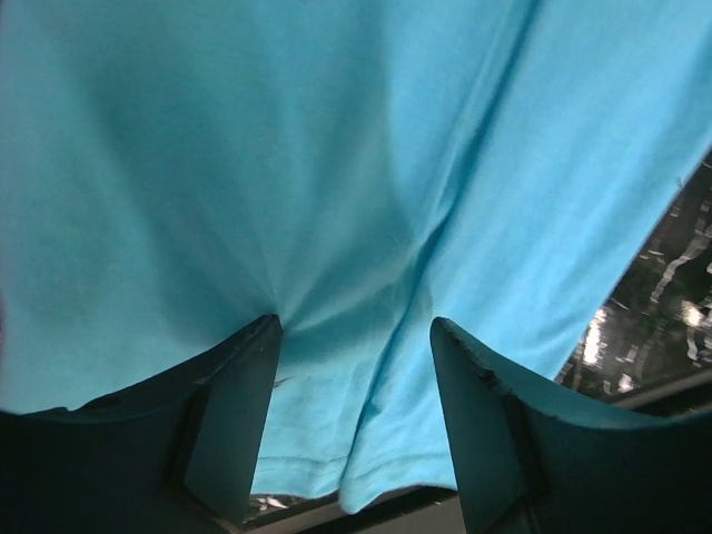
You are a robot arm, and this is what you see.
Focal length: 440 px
For the fingertips to be even with the blue cloth seen at x=354, y=169, the arm must advance 26mm.
